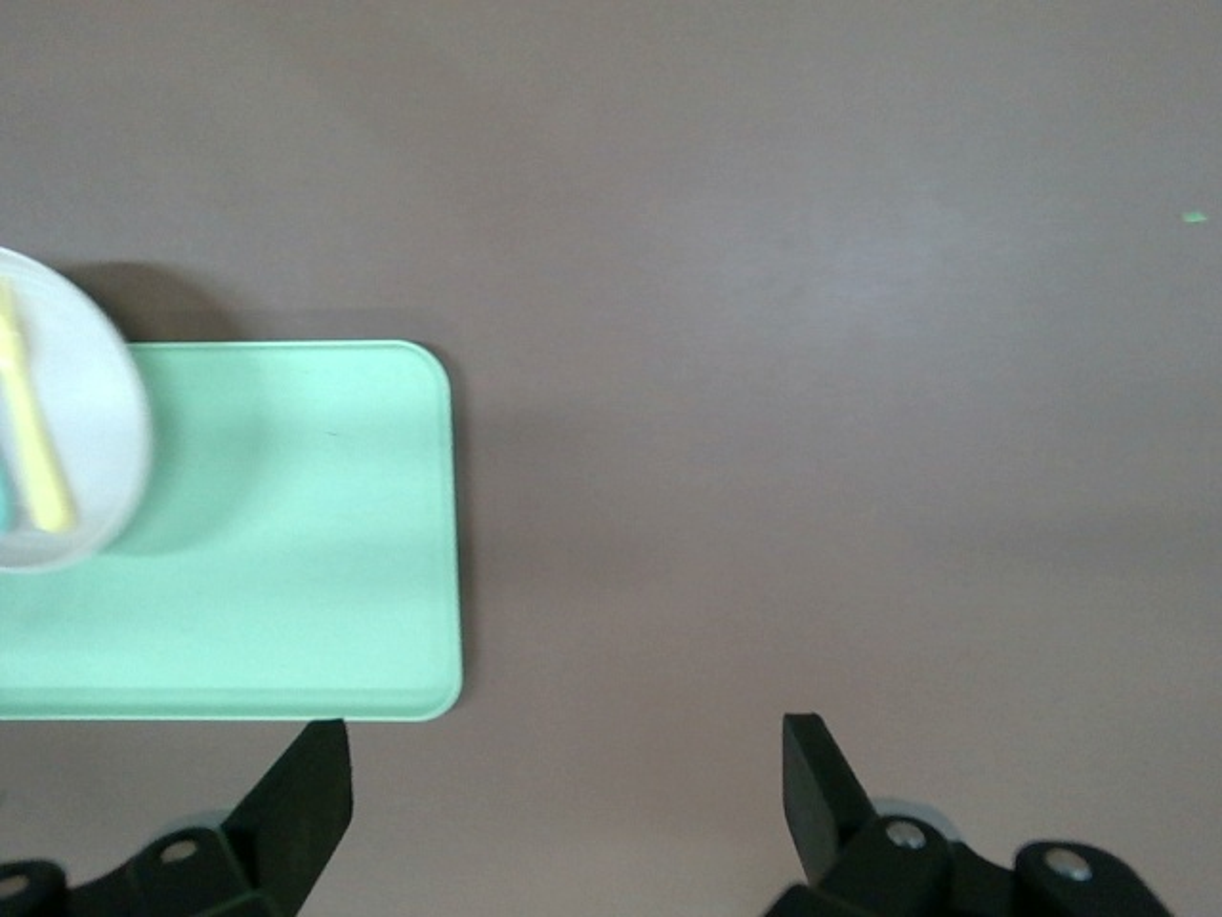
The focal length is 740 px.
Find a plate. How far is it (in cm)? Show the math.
Pixel: (88, 440)
Opposite edges: (76, 287), (76, 562)
Apparent size = 562 − 287 = 275 px
Actual size ≈ 18.4 cm
Distance = focal length × actual size ÷ apparent size = 740 × 18.4 ÷ 275 = 49.5 cm
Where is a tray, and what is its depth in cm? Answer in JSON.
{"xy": [287, 554], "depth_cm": 51.0}
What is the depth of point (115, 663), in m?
0.528
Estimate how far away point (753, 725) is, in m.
0.526
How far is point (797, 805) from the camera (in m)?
0.136
